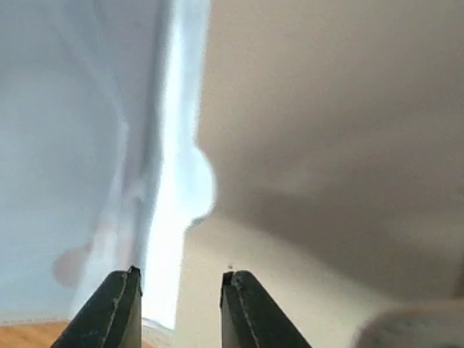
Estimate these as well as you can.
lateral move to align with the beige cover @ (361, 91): Right 3.4 cm.
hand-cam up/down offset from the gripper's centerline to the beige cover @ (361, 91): Up 3.6 cm.
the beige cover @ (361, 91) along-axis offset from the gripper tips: 1.6 cm.
